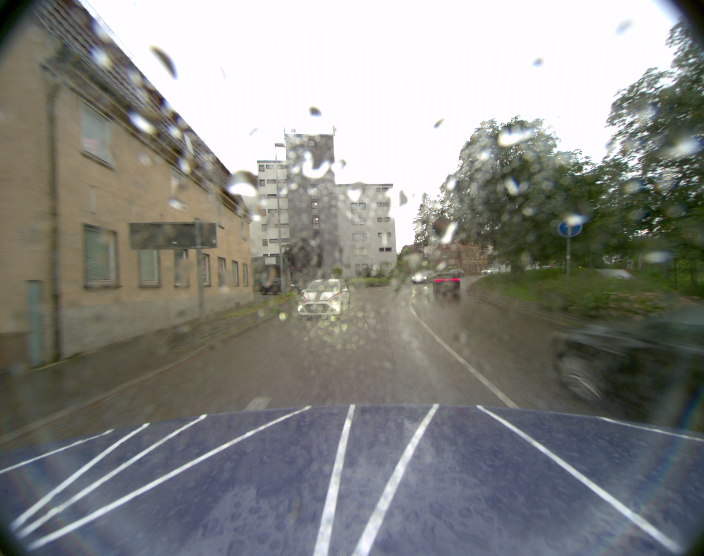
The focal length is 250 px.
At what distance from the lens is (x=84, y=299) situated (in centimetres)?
579

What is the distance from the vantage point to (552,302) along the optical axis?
7.98 m

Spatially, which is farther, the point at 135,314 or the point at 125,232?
the point at 135,314

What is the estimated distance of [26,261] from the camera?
16.1 feet

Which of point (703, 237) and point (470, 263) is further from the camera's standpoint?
point (470, 263)

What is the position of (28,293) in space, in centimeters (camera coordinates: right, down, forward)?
(-626, 25, 477)

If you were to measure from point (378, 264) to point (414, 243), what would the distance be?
103 feet

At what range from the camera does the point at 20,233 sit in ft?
16.0

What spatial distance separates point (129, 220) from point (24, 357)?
4.03 m

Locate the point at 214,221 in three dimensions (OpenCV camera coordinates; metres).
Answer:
(-7.00, -2.99, 12.44)

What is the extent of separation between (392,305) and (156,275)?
10.3 m

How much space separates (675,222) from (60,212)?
18.2 meters

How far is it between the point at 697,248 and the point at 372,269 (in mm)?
33608

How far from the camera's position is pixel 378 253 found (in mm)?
44853

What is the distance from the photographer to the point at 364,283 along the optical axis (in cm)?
2828

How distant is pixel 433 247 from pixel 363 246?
27.4 metres

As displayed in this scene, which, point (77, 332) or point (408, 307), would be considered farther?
point (408, 307)

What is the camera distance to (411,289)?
77.7 ft

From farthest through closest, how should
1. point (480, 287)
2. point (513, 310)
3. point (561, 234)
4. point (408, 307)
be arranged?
point (480, 287) → point (408, 307) → point (513, 310) → point (561, 234)

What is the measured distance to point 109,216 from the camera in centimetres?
655

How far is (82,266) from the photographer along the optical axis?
581cm

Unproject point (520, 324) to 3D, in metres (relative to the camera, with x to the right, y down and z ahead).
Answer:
(5.47, 1.42, 8.09)

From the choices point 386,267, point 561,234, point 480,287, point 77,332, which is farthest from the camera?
point 386,267
